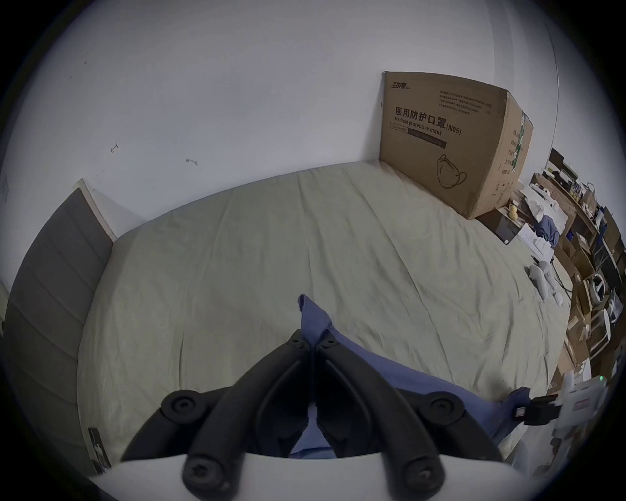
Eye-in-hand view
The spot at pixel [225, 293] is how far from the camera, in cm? about 36.7 cm
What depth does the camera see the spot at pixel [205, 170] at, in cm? about 65.5 cm
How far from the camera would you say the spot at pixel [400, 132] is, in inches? about 27.5 in
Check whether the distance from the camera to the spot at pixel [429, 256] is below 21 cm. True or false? false
